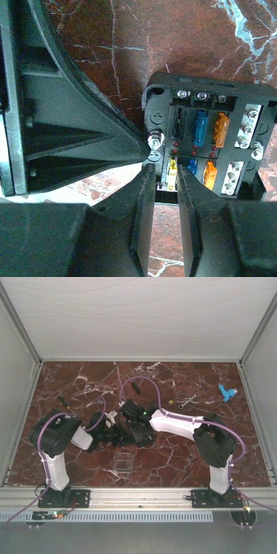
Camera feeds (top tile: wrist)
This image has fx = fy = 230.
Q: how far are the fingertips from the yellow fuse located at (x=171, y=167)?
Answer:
0.3 in
